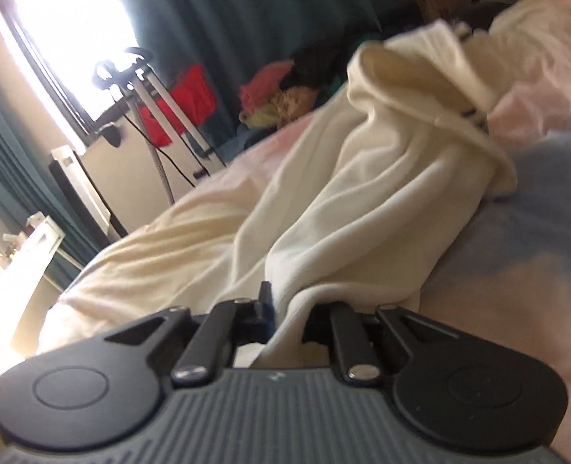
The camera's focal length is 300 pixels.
For this image, determine the depth of pixel (97, 246). Tell me briefly.
About 1637mm from the camera.
Please report the distance between the lens and pixel (496, 317). Tell me briefly.
Close to 159mm.
Which is the more faraway one, pixel (201, 166) or pixel (46, 261)? Tell me briefly.
Pixel (46, 261) is further.
What is the distance between the camera and pixel (250, 146)? Tell me briefly.
About 1147mm from the camera.
